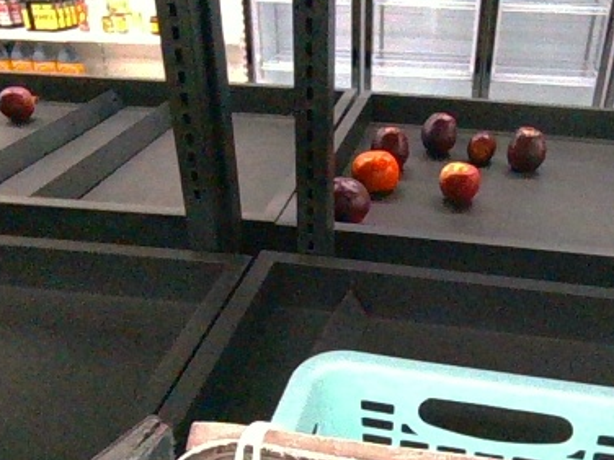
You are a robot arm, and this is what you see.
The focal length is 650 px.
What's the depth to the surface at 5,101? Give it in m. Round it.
approximately 1.63 meters
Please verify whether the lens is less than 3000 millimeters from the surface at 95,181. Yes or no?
yes
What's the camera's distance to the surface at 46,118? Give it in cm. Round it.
approximately 169 centimeters
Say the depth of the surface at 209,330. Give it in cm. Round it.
approximately 74 centimeters
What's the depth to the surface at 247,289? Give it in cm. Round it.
approximately 81 centimeters
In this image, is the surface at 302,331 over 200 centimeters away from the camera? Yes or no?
no
